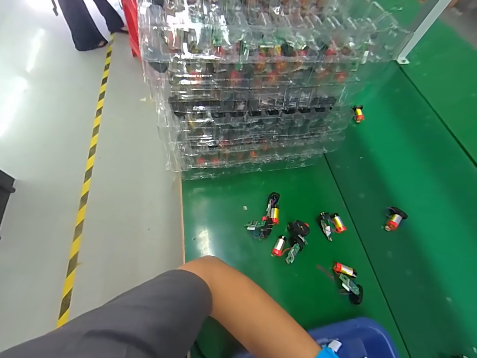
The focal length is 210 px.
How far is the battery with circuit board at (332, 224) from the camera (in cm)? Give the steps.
Edge pixels: (318, 216), (332, 240)
True size ≈ 5.5 cm
Size in pixels = √((332 - 318)² + (240 - 216)²) = 28 px
Depth = focal length · true size / size in pixels = 210 · 5.5 / 28 = 41.2 cm
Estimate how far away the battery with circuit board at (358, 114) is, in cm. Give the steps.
Edge pixels: (356, 105), (359, 123)
True size ≈ 5.0 cm
Size in pixels = √((359 - 356)² + (123 - 105)²) = 18 px
Depth = focal length · true size / size in pixels = 210 · 5.0 / 18 = 58.3 cm
